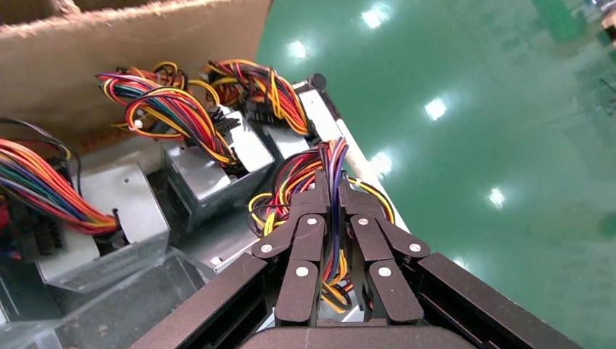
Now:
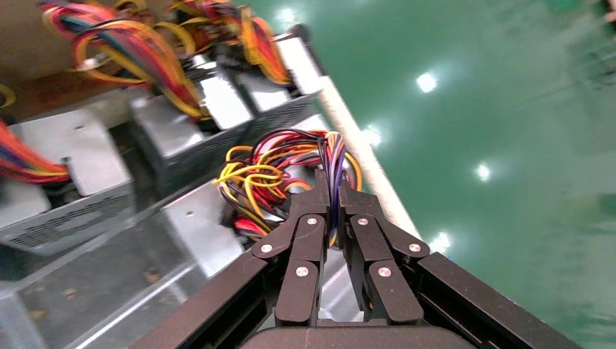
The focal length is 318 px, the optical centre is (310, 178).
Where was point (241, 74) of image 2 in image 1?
[267, 126]
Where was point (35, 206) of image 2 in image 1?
[89, 254]
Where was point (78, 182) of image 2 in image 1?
[125, 230]
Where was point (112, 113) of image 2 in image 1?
[148, 162]
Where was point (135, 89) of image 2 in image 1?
[172, 141]
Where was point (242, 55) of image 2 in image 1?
[270, 111]
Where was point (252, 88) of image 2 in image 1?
[276, 138]
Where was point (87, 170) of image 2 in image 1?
[133, 220]
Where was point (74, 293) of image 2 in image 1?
[107, 330]
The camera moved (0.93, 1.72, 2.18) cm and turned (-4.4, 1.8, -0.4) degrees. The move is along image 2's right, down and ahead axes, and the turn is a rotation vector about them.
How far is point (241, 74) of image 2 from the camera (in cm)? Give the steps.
In image 1: (267, 126)
Lens distortion: small
With the camera's turn undone = (267, 126) rotated by (4.4, -1.8, 0.4) degrees = (256, 100)
Disparity in y = 100 - 74 = 26 px
Pixels from centre = 100 - 178 = -78 px
Depth = (focal length * move down - pixels from centre * move ahead) / disparity = (318 * 1.72 - (-78) * 2.18) / 26 = (546.96 - (-170.04)) / 26 = 717 / 26 = 27.6 cm
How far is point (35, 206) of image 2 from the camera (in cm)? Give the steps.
In image 1: (89, 254)
Lens distortion: small
With the camera's turn undone = (89, 254) rotated by (4.4, -1.8, 0.4) degrees = (77, 228)
Disparity in x = 77 - 35 = 42 px
Pixels from centre = 77 - 310 = -233 px
Depth = (focal length * move right - pixels from centre * move ahead) / disparity = (318 * 0.93 - (-233) * 2.18) / 42 = (295.74 - (-507.94)) / 42 = 803.68 / 42 = 19.1 cm
